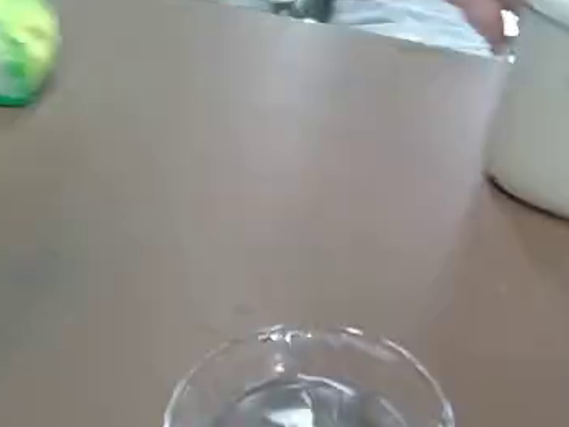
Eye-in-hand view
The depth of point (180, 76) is 54.4 centimetres.
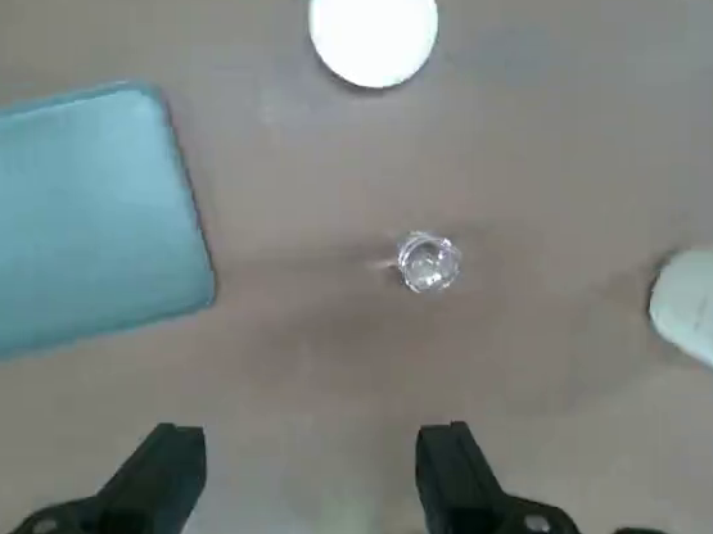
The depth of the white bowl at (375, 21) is 48.7 centimetres.
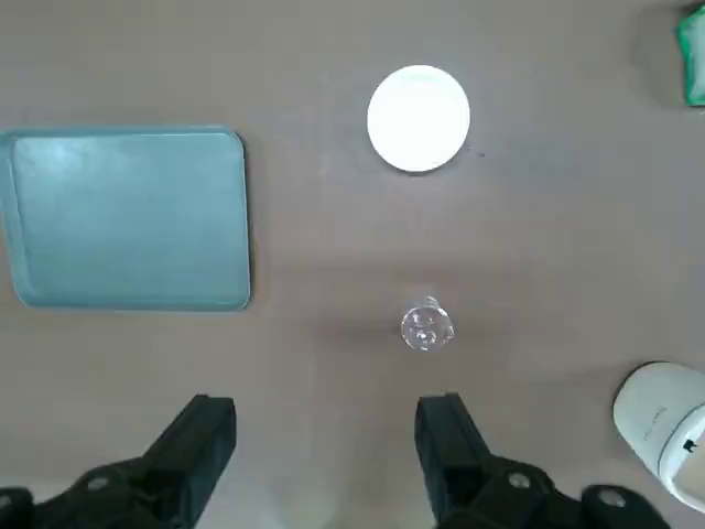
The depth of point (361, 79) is 53.4 centimetres.
